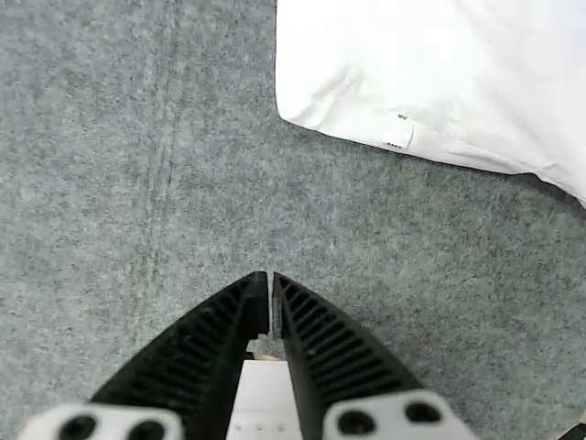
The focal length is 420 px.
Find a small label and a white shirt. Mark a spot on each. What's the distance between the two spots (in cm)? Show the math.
Small label: at (396, 139), depth ≈ 21.5 cm
White shirt: at (440, 64), depth ≈ 20.7 cm
Offset across the image ≈ 4.0 cm
Depth offset = 21.5 − 20.7 = 0.8 cm
Distance = √(offset across the image² + depth offset²) = √(4.0² + 0.8²) = 4.1 cm
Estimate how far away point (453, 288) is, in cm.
23.7
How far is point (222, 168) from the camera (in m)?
0.224
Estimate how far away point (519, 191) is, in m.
0.227
